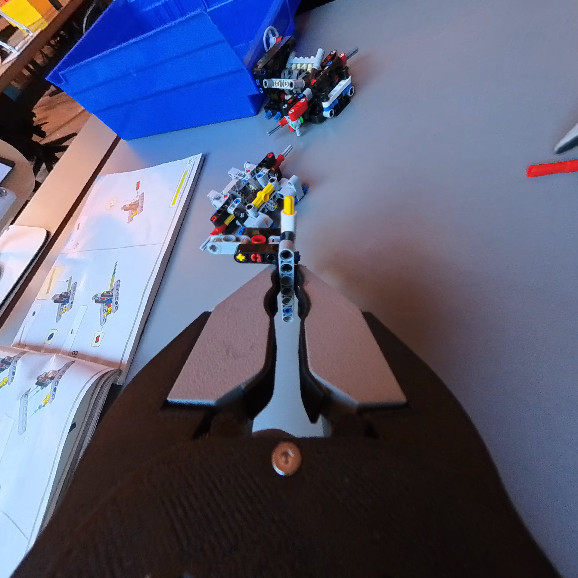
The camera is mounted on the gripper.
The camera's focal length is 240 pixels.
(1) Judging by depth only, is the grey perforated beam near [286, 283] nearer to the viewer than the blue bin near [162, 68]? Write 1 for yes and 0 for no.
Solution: 1
